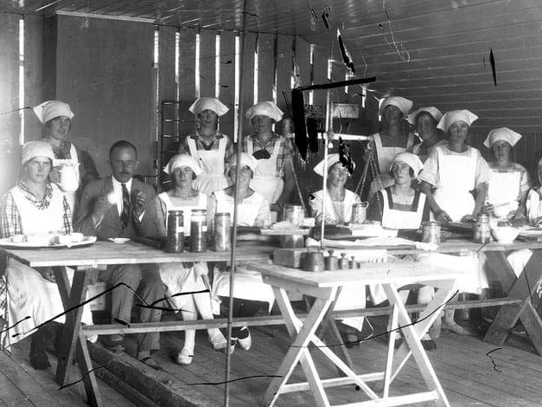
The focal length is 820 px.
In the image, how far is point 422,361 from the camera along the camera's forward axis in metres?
3.96

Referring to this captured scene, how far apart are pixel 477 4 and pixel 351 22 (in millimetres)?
1317

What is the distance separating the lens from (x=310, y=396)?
438cm

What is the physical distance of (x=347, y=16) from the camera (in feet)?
22.6

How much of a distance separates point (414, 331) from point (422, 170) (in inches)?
109

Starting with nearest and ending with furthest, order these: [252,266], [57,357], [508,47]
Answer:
[252,266] < [57,357] < [508,47]

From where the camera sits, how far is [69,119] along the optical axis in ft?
21.1

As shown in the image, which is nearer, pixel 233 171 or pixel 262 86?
pixel 233 171

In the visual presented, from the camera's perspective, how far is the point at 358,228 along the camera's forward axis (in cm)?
484

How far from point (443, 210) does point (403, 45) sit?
5.54 ft

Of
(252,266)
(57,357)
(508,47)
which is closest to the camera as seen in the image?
(252,266)

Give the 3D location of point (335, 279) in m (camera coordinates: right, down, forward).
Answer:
(0.29, 0.34, 3.61)

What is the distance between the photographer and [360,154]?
7813mm

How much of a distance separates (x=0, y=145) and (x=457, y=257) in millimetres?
4345

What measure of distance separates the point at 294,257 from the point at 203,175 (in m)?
3.16

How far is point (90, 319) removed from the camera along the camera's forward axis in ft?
15.5

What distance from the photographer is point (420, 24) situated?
657 cm

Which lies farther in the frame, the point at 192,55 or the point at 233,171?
the point at 192,55

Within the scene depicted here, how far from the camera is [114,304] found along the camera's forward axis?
16.2ft

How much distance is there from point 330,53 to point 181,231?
4759 mm

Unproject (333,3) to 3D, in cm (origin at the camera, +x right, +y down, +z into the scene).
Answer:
(49, -159, 645)

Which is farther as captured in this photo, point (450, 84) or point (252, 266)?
point (450, 84)

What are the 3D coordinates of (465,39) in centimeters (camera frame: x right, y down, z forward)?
(155, -131, 648)
